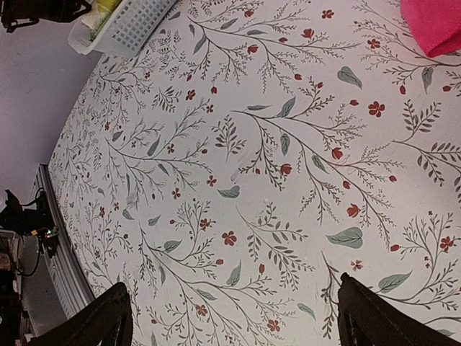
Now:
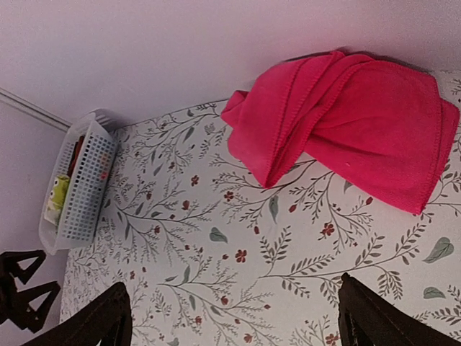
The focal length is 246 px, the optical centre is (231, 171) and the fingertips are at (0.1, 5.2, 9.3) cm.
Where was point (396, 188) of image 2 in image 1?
out of view
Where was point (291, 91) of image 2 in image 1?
out of view
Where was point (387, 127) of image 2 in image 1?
out of view
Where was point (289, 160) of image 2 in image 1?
[453, 44]
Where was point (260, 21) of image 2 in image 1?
out of view
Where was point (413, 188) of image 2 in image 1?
out of view
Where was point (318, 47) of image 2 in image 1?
out of view
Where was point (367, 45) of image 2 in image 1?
out of view
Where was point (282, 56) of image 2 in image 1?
out of view
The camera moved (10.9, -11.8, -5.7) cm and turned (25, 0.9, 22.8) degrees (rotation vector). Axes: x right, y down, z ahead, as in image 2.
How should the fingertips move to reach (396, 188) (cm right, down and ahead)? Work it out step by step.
Match in image 1: out of view, so can't triangulate
Depth ≈ 19.3 cm
Right of the camera ≈ 15.4 cm
Down from the camera ≈ 1.5 cm
Offset = (right, down, depth) - fingertips = (15.4, 1.5, 19.3) - (0.1, 5.2, 9.3) = (15.3, -3.7, 10.0) cm
Between the fingers? no
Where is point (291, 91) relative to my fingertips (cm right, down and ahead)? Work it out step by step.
Match in image 1: out of view, so can't triangulate
Depth ≈ 22.6 cm
Right of the camera ≈ 5.8 cm
Down from the camera ≈ -7.7 cm
Offset = (right, down, depth) - fingertips = (5.8, -7.7, 22.6) - (0.1, 5.2, 9.3) = (5.7, -12.9, 13.3) cm
Between the fingers? no
